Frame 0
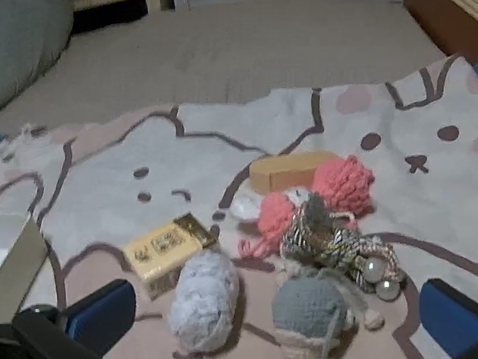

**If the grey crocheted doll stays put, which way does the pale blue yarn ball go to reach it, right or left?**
Right

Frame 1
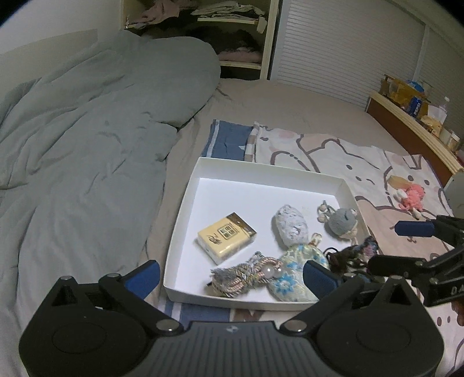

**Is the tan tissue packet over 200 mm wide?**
No

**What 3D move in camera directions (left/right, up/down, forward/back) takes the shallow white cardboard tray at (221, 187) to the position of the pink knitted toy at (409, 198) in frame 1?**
Right by 497 mm; down by 11 mm; forward by 6 mm

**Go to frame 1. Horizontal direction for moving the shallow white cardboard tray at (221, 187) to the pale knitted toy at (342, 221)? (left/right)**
Right

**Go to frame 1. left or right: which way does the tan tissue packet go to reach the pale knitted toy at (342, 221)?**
Right

